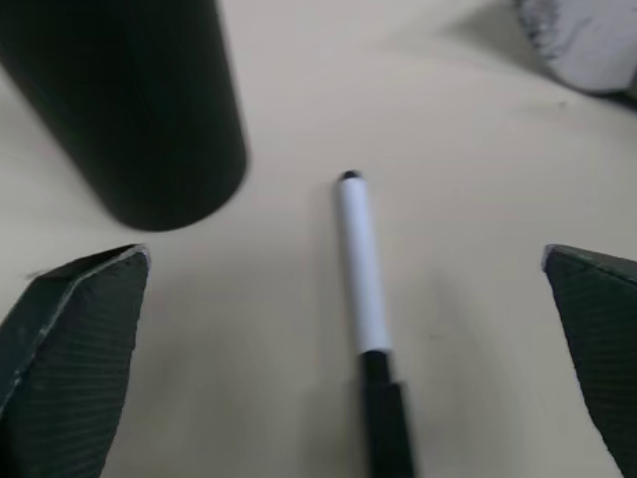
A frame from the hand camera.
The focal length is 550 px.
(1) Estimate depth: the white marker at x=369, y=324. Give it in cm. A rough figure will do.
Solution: Approx. 15 centimeters.
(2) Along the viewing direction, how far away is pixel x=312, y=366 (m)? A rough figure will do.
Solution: Approx. 0.15 meters.
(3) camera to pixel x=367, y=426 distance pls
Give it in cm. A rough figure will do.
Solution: Approx. 13 centimeters.
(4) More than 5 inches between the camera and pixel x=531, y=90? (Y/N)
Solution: Y.
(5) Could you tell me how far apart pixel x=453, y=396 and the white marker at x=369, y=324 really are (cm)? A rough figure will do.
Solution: Approx. 3 centimeters.
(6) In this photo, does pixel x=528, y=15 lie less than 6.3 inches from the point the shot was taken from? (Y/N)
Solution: N.
